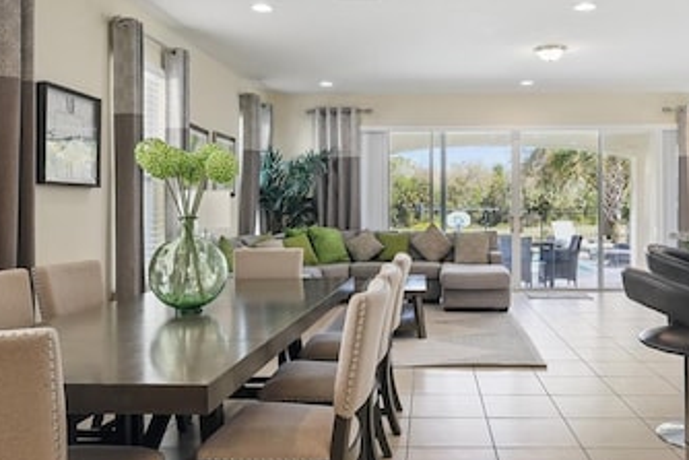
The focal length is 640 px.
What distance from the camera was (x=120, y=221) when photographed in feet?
15.0

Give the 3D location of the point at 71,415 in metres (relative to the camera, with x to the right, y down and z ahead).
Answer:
(-0.73, 0.50, 1.86)

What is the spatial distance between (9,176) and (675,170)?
24.7 ft

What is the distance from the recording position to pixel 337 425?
2087mm

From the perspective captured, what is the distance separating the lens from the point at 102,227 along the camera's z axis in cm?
454

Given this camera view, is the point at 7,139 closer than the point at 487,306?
Yes

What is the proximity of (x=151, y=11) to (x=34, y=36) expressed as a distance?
5.14ft

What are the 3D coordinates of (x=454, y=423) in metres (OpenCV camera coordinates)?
(0.62, 1.06, 3.52)

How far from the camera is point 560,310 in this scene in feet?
22.8

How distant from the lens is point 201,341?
224 centimetres

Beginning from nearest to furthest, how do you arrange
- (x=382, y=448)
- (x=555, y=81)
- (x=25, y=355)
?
(x=25, y=355) < (x=382, y=448) < (x=555, y=81)

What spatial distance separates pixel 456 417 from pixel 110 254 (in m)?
2.64

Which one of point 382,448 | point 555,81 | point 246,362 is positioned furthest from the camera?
point 555,81

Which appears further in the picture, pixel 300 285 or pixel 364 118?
pixel 364 118

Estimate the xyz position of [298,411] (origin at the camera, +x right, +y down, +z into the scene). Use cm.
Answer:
(-15, 64, 231)

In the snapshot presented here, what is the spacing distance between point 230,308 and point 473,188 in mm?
5931

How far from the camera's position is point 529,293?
813 cm

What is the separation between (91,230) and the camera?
14.5 feet

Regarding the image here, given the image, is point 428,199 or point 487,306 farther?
point 428,199

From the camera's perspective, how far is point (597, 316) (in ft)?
21.4

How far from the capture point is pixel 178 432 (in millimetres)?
3254

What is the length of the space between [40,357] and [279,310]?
4.18 feet

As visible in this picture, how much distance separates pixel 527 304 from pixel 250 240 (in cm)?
327
